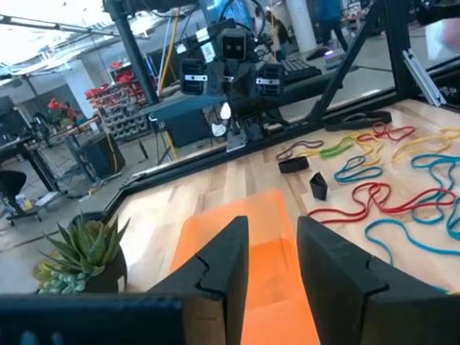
Let me know if the orange bin at (279,324) or the potted plant at (83,267) is nearer to the fingertips.
orange bin

